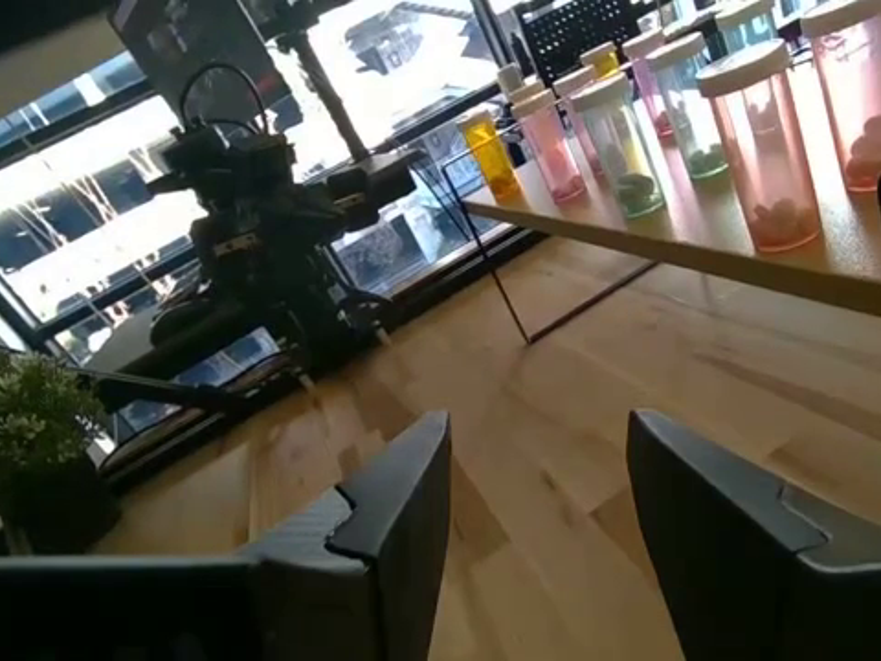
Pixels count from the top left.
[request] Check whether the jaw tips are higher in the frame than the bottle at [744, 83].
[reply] No.
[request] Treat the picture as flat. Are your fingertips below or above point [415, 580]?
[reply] Above.
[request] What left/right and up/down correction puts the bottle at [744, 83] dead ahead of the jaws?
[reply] Right by 63 mm, then up by 63 mm.
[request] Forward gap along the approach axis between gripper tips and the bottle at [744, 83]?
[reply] Roughly 93 mm.
